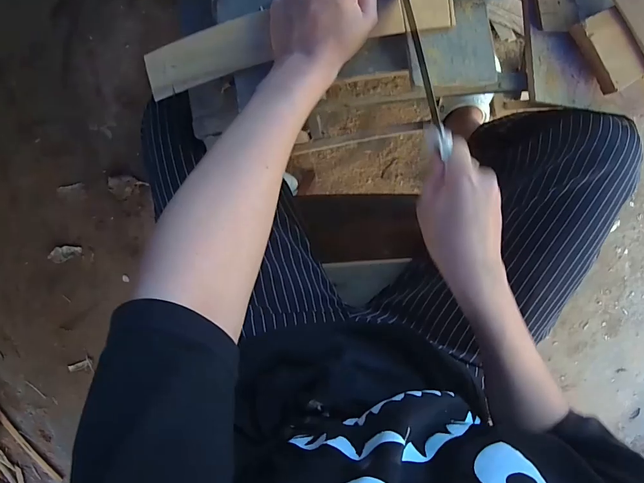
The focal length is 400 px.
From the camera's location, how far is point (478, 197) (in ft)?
0.92

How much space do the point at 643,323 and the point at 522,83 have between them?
127.5cm

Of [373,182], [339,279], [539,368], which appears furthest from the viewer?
[373,182]

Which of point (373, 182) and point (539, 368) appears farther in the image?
point (373, 182)

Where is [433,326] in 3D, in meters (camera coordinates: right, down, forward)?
(0.125, 0.097, 0.433)

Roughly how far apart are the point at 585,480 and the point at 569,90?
1.251 feet

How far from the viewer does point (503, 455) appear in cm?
20.0

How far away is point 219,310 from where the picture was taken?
0.20 metres

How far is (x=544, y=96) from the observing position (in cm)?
35.2

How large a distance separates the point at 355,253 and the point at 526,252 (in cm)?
28.7

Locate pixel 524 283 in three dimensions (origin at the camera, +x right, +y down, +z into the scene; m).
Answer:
(0.207, 0.042, 0.370)

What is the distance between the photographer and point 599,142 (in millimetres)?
334

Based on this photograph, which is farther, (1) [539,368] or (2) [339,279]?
(2) [339,279]

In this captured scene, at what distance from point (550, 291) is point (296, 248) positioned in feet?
0.96

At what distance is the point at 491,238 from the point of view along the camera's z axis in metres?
0.29

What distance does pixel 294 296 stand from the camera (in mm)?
453

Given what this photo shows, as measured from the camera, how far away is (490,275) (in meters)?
0.28

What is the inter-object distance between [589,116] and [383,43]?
0.24m

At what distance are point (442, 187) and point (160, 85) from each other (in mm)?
272

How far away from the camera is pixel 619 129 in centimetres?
32.9

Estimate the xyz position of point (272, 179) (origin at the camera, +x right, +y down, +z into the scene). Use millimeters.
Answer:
(-32, -39, 250)

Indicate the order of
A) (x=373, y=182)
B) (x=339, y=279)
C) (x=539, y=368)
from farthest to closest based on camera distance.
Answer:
(x=373, y=182)
(x=339, y=279)
(x=539, y=368)
